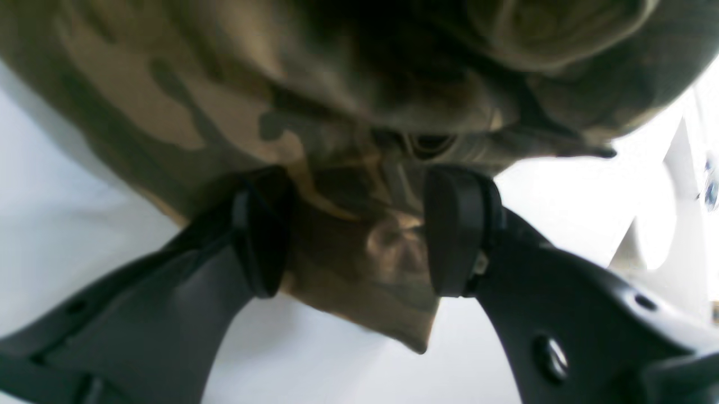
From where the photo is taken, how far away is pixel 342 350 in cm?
13.6

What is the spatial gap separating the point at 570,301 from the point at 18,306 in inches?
5.60

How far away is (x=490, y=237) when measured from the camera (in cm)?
7.8

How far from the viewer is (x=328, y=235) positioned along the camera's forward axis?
10.8cm

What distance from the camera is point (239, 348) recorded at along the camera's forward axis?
11.6 cm

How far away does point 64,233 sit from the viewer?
0.089m

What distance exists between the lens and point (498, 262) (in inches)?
3.06

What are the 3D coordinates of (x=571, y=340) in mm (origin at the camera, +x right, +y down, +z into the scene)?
(41, 27, 61)

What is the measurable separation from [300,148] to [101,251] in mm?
69

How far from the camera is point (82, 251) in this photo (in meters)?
0.091

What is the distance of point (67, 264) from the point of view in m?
0.090

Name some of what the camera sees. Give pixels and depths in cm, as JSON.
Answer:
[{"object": "white table", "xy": [83, 225], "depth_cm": 9.1}, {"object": "T-shirt", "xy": [348, 247], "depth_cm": 10.9}]

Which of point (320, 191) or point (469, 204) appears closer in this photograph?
point (469, 204)

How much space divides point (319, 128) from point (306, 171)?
16 millimetres

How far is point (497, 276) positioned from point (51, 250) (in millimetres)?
126

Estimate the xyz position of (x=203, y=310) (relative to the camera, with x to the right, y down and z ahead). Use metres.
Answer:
(-0.038, 0.024, 0.070)

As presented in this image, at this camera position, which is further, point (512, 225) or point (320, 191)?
point (320, 191)
